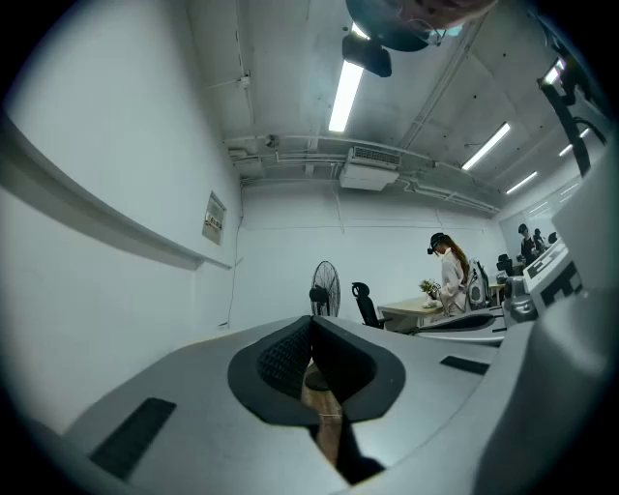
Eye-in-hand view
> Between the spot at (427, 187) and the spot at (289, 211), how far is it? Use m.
3.001 metres.
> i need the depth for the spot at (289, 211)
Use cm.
268.1 centimetres.
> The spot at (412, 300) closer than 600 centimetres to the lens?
Yes.
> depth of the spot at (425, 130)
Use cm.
176.4 centimetres.
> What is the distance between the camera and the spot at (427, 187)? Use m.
2.543 metres.
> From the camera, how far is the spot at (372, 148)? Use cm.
215.7 centimetres.
